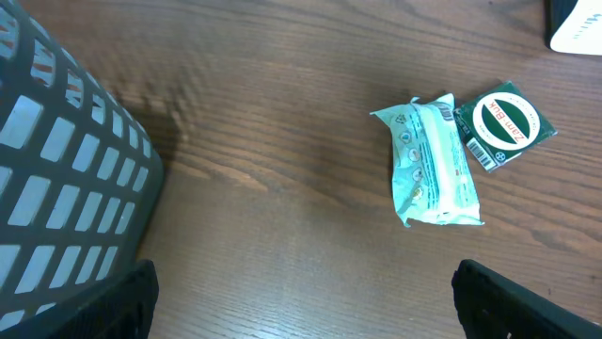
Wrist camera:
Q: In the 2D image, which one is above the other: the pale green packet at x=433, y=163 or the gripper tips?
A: the pale green packet at x=433, y=163
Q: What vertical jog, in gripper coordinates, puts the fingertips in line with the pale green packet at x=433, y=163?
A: 3.5 centimetres down
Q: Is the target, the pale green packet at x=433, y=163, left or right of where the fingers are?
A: right
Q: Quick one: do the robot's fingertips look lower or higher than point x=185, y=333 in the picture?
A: higher
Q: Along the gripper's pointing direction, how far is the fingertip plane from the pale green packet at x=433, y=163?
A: 16.2 centimetres
